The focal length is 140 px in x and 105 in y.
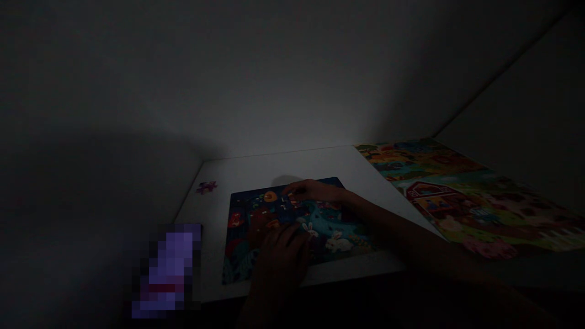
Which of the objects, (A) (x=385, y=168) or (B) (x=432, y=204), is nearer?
(B) (x=432, y=204)

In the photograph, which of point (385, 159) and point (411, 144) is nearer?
point (385, 159)

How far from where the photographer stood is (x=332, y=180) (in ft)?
1.370

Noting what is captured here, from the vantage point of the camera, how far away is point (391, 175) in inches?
16.73

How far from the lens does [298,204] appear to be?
35.9 centimetres

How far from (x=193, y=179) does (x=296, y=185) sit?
35.3cm

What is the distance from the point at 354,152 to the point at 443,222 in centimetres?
32.9

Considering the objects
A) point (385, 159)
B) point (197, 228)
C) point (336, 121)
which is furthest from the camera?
point (336, 121)

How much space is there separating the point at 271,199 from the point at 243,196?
8.0 cm

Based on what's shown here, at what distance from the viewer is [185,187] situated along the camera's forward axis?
440mm

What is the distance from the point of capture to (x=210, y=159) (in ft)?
1.709

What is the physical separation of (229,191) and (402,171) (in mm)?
527

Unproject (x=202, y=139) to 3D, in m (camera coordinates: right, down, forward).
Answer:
(-0.314, -0.122, 0.507)

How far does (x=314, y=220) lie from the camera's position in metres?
0.325

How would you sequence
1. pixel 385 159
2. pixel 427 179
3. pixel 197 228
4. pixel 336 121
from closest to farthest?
pixel 197 228 → pixel 427 179 → pixel 385 159 → pixel 336 121

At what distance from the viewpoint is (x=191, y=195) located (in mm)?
410

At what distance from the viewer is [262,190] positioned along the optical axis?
0.406m

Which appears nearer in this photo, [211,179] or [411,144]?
[211,179]

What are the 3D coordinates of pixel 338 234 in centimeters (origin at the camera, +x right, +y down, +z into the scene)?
(10.1, 19.3, 29.8)

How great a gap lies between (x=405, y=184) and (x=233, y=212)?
47.3cm

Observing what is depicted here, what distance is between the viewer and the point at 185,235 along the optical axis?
1.014ft

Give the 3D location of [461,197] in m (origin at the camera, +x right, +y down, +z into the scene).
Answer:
(0.432, 0.108, 0.358)

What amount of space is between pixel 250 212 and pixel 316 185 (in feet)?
0.606
